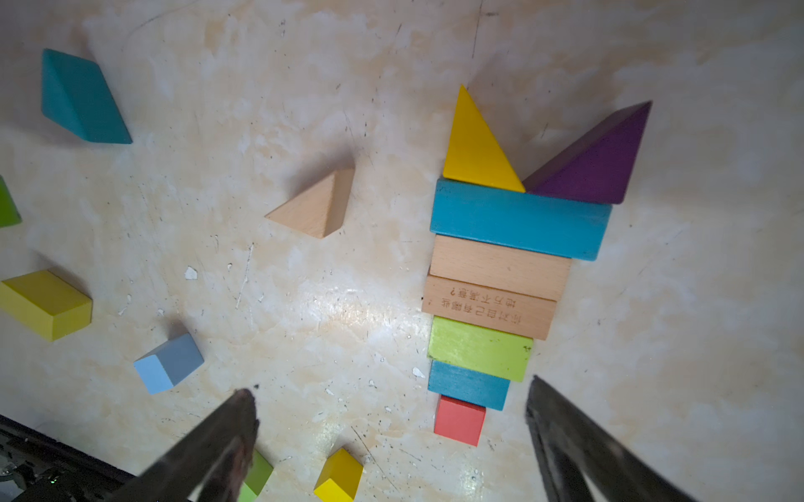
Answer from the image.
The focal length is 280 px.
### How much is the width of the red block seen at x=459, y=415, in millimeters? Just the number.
31

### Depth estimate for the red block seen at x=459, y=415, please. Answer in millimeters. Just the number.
191

